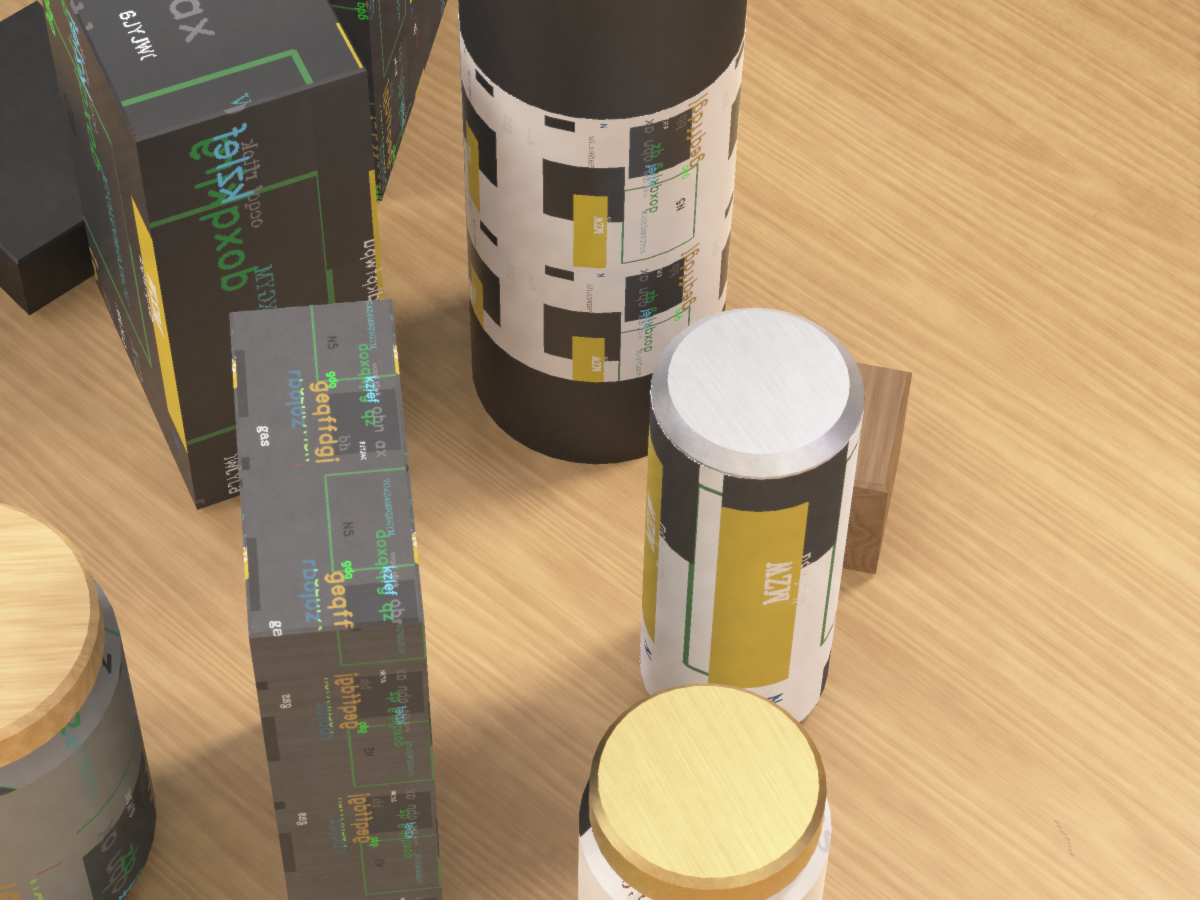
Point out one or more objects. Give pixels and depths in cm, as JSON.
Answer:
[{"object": "box", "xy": [215, 188], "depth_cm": 77.9}]

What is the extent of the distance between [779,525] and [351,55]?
16.3cm

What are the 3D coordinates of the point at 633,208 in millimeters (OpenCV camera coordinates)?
(9, -64, 803)

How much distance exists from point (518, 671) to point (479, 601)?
26mm

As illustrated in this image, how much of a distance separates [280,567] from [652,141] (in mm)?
185

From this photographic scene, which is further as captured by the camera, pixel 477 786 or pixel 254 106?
pixel 477 786

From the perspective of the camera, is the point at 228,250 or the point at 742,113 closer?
the point at 228,250

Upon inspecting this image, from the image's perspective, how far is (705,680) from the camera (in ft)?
2.655

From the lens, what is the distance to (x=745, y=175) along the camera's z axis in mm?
963

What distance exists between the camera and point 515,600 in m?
0.865

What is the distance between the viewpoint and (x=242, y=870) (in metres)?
0.812

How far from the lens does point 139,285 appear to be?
837 millimetres

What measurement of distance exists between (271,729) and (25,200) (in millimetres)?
297

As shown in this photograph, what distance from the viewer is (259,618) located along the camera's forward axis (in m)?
0.648

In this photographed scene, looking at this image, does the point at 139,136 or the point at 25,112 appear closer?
the point at 139,136

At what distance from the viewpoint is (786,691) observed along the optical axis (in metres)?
0.816

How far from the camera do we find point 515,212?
0.814m

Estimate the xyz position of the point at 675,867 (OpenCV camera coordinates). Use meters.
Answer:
(0.017, 0.095, 0.687)
